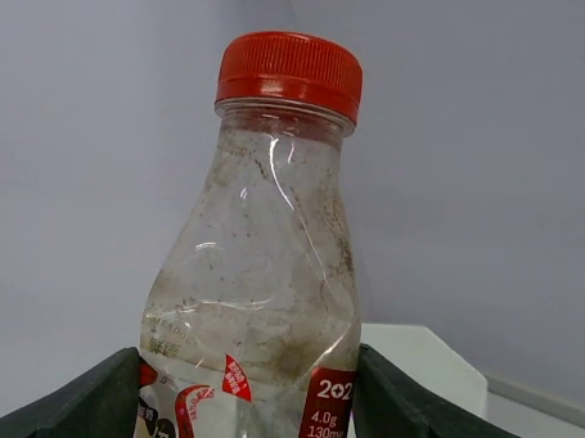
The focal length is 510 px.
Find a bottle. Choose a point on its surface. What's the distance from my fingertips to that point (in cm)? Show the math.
Where the fingertips would meet: at (245, 358), depth ≈ 14.9 cm
Bottle: at (255, 353), depth ≈ 12.2 cm
Ahead = object depth − fingertip depth = 12.2 − 14.9 = -2.7 cm
Right of the fingertips ≈ 0.3 cm
Down from the fingertips ≈ -0.5 cm
Total distance = √(ahead² + right² + down²) = √((-2.7)² + 0.3² + (-0.5)²) = 2.8 cm
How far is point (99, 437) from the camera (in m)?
0.110
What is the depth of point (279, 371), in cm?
12.2
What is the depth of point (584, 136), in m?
0.495
